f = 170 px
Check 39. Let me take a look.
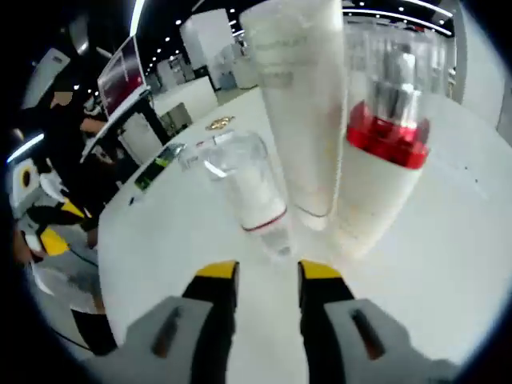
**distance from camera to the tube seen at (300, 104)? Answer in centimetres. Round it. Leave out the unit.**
7

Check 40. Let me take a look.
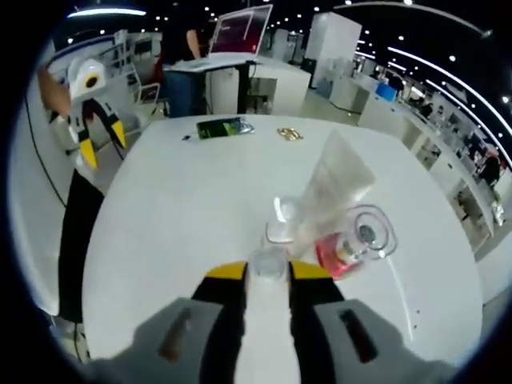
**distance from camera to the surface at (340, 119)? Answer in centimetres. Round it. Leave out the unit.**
269

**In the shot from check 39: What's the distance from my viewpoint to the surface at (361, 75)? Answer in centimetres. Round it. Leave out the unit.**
5

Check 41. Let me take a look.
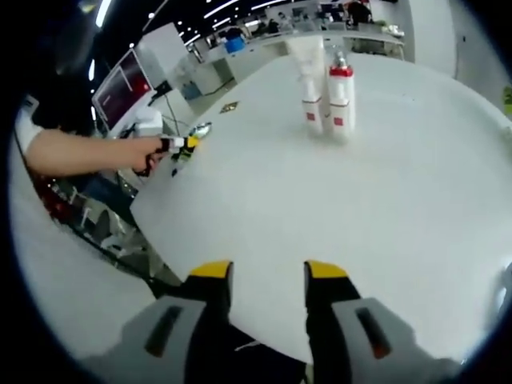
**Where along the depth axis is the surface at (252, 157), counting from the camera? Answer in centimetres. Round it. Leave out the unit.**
33

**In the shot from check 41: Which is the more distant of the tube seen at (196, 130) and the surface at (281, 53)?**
surface at (281, 53)

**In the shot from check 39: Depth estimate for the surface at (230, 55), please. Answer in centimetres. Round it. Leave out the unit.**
287

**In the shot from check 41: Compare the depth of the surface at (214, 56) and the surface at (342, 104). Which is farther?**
surface at (214, 56)

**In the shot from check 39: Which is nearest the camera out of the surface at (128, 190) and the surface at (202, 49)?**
surface at (128, 190)

